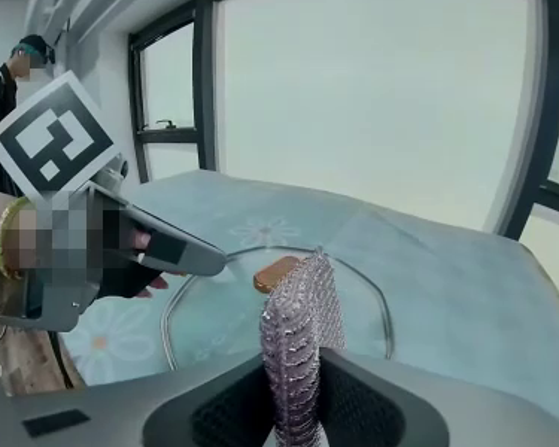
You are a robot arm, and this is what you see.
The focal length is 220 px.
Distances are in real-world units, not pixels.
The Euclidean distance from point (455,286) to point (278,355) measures 410 millimetres.
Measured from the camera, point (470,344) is 216 millimetres away.
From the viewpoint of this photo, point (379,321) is 270 millimetres away.
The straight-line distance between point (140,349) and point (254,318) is 147 millimetres.
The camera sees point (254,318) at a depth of 280 millimetres.
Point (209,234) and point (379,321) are 378 millimetres apart.
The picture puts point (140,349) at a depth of 224 millimetres.
